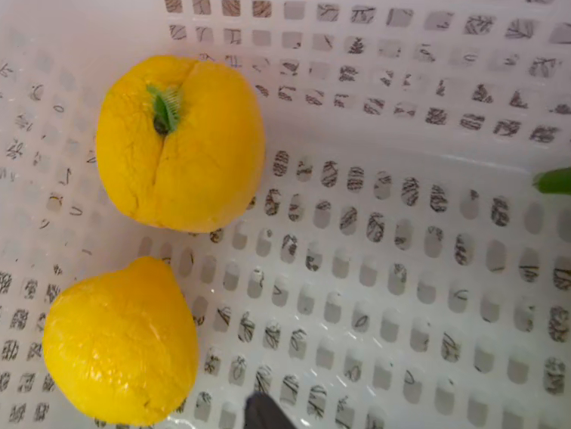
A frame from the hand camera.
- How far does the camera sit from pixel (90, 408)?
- 16.9 cm
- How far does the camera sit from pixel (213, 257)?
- 22.2 cm
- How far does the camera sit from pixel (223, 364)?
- 21.5 cm
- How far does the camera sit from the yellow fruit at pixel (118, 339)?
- 16.5 cm
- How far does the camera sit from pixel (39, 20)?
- 15.1 cm
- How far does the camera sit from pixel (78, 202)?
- 19.3 cm
